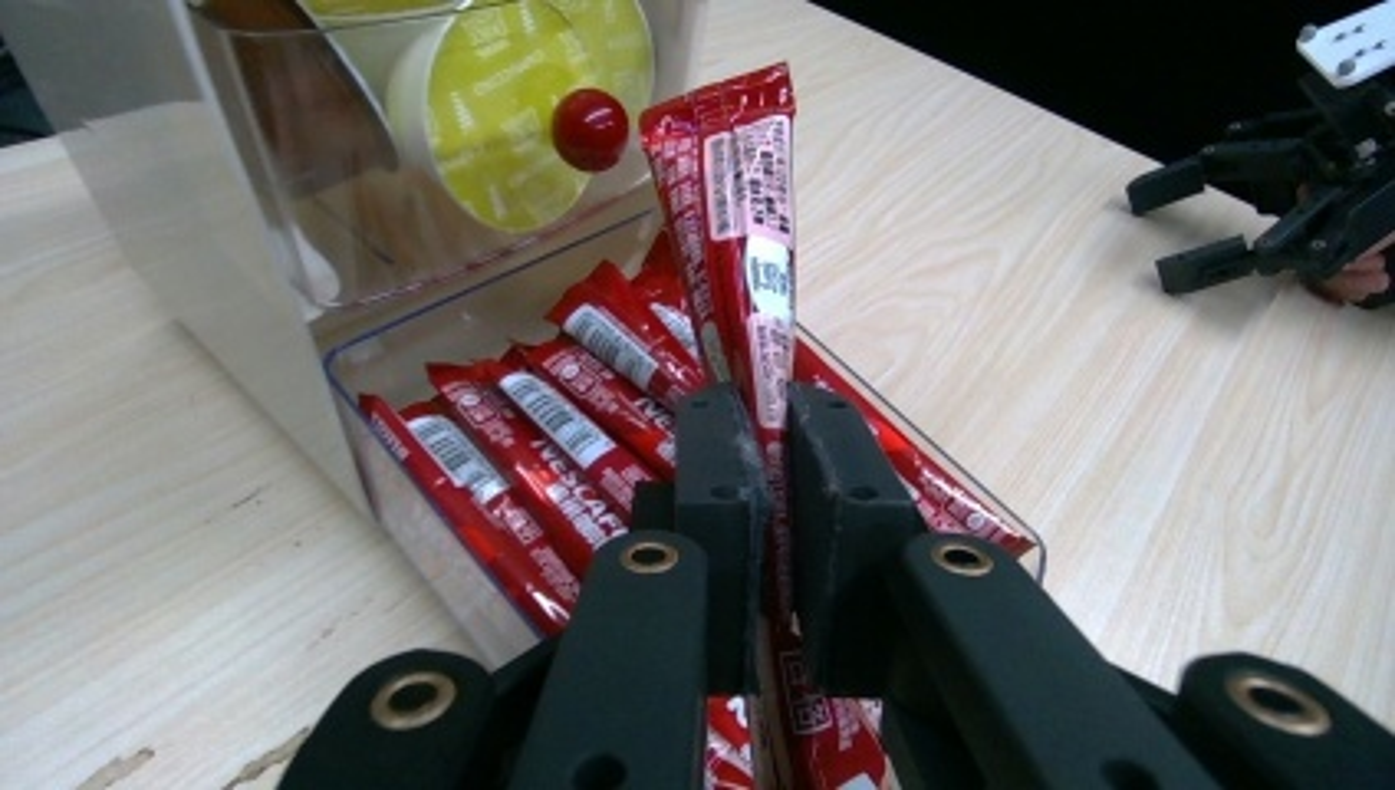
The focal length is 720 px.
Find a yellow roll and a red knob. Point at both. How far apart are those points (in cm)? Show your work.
Yellow roll: at (511, 100), depth: about 16.3 cm
Red knob: at (587, 126), depth: about 15.2 cm
Difference in the image plane: about 2.2 cm
Depth difference = 16.3 - 15.2 = 1.1 cm
Total distance = sqrt(difference in the image plane^2 + depth difference^2) = sqrt(2.2^2 + 1.1^2) = 2.5 cm
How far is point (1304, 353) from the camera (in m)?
0.382
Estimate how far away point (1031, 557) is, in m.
0.200
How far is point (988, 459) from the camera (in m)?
0.298
